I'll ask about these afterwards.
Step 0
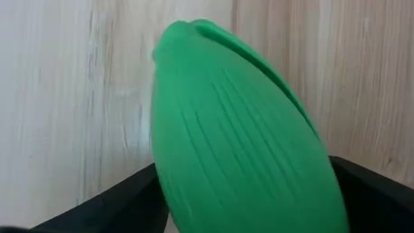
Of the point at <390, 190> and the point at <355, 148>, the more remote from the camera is the point at <355, 148>.
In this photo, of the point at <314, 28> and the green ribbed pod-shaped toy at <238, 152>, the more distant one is the point at <314, 28>.
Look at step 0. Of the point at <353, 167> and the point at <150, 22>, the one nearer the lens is the point at <353, 167>.
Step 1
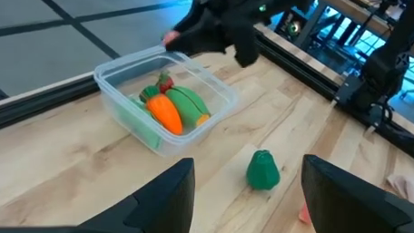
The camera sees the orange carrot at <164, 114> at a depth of 44.1 centimetres.
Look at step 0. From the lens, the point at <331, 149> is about 10.5 centimetres away.
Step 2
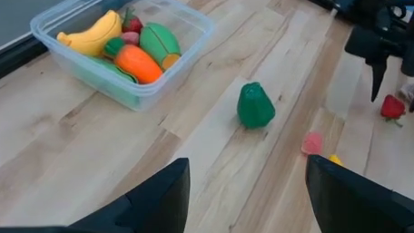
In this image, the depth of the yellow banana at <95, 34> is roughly 39.1 centimetres.
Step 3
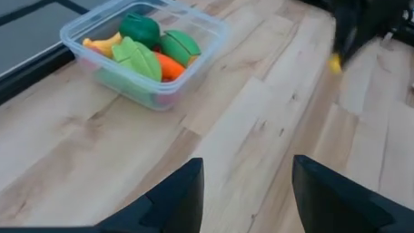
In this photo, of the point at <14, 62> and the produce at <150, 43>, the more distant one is the point at <14, 62>.
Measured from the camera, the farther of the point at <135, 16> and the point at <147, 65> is the point at <135, 16>.
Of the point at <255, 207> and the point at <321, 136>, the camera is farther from the point at <321, 136>.
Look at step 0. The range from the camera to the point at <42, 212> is 11.1 centimetres.
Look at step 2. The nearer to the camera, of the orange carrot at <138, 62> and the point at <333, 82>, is the orange carrot at <138, 62>.
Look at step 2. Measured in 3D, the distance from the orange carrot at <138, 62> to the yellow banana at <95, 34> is 7.3 centimetres.
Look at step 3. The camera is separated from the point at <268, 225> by 31.1 centimetres.
